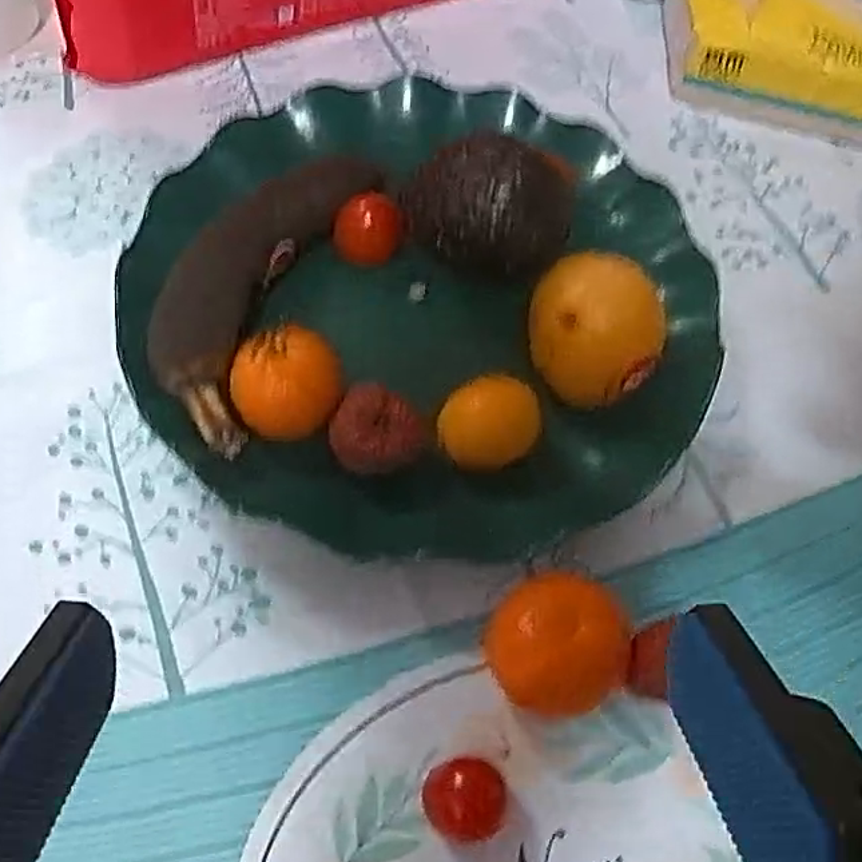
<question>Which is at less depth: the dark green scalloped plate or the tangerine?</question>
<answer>The tangerine.</answer>
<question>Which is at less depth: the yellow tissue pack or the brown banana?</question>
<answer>The brown banana.</answer>
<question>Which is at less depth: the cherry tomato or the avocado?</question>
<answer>The cherry tomato.</answer>
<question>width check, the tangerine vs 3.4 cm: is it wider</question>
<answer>Yes.</answer>
